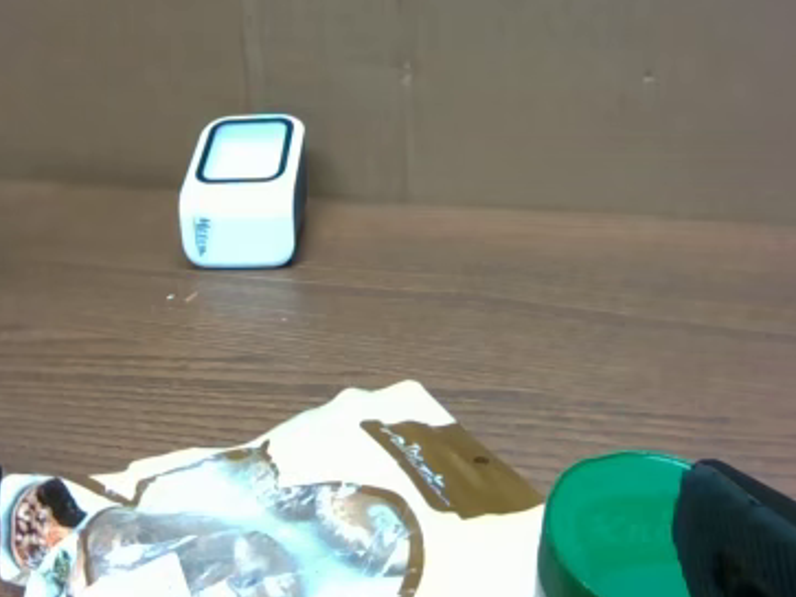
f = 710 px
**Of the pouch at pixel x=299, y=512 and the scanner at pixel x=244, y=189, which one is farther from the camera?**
The scanner is further away.

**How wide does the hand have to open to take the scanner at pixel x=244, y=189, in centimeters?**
9.5cm, roughly.

